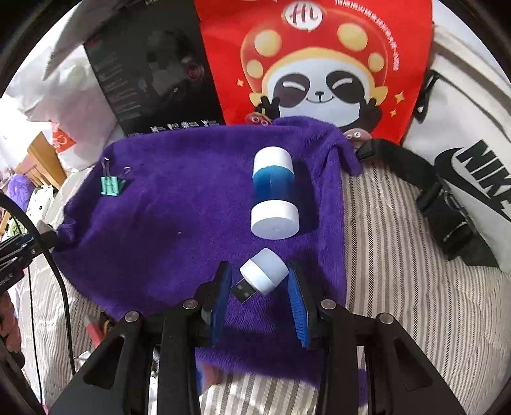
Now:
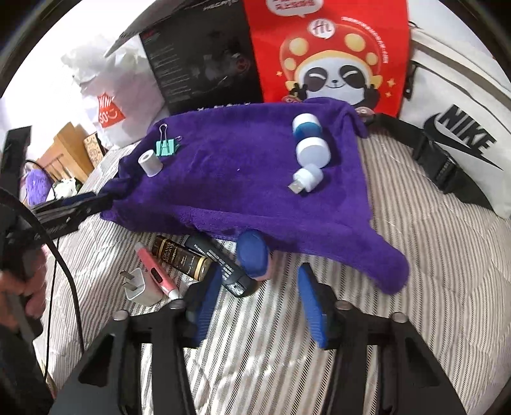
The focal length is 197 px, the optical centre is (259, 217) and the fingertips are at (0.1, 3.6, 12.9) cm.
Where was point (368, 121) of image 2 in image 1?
[363, 152]
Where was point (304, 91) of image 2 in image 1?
[276, 107]
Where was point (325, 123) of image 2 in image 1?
[301, 154]
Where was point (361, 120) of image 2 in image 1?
[353, 150]
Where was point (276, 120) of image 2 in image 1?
[236, 150]
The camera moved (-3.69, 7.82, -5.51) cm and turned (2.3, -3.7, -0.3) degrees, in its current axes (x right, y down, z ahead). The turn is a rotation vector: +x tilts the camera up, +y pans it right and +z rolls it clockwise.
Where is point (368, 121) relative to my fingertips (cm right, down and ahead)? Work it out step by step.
In image 1: (363, 152)
Lens distortion: too large to triangulate
Depth ~ 23.4 cm
Right of the camera ~ 16.2 cm
Down from the camera ~ -14.3 cm
From the fingertips = (right, down, depth) - fingertips = (16.2, -14.3, 23.4) - (0.1, 3.6, 12.9) = (16.1, -17.9, 10.5) cm
Would closing now pinch that exact spot? no
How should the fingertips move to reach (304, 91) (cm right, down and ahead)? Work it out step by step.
In image 1: (276, 107)
Lens distortion: too large to triangulate
Depth ~ 24.5 cm
Right of the camera ~ 6.7 cm
Down from the camera ~ -18.7 cm
From the fingertips = (right, down, depth) - fingertips = (6.7, -18.7, 24.5) - (0.1, 3.6, 12.9) = (6.6, -22.3, 11.6) cm
Would closing now pinch that exact spot? no
